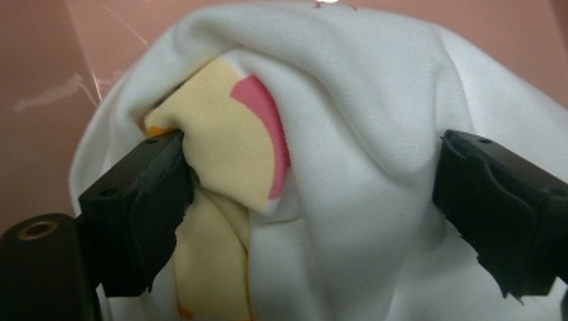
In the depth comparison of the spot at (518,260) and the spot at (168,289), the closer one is the spot at (518,260).
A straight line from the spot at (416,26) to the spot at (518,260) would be 6.3 centimeters long.
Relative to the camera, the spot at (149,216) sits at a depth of 7.4 centimeters.
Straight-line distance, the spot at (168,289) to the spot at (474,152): 9.2 centimeters.
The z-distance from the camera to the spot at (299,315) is 9.2 centimeters.
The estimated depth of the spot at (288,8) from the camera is 8.5 centimeters.
